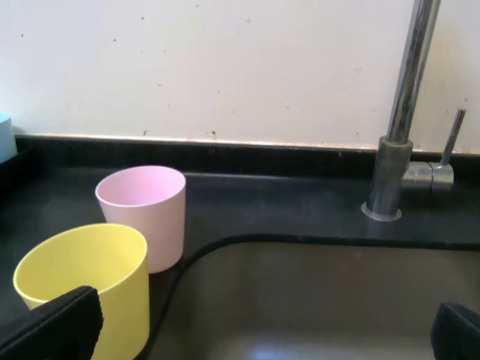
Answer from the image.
Reading this image like a line of Arabic text, which would you reach first, the yellow cup at 94,256 or the chrome faucet?
A: the yellow cup
B: the chrome faucet
B

Panning a tight window horizontally from the pink cup at 140,192 toward the chrome faucet: is that a pan to the right or left?
A: right
B: left
A

If a function returns true when its first argument is nearer the camera, does `check(the chrome faucet, the yellow cup at 94,256)` return true?
A: yes
B: no
B

Sweeping a ruler's edge top-to-bottom across the picture, which object does it meet first, the chrome faucet or the yellow cup at 94,256?
A: the yellow cup
B: the chrome faucet
B

Which way does the pink cup at 140,192 travel if it's shoved inward, toward the photo's middle, right or left?
A: left
B: right
B

Camera's-eye view: which sideways move, left or right, would risk hitting the yellow cup at 94,256?
A: right
B: left
B

